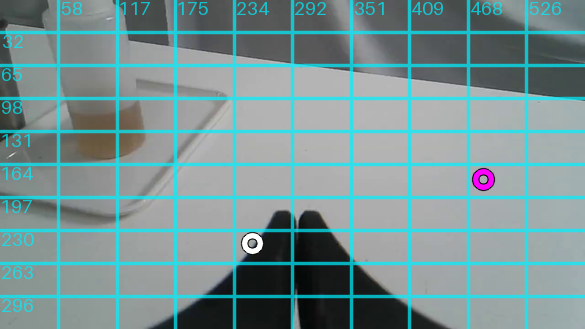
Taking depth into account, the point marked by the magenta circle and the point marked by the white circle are 0.28 meters apart.
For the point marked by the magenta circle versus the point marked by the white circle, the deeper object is the point marked by the magenta circle.
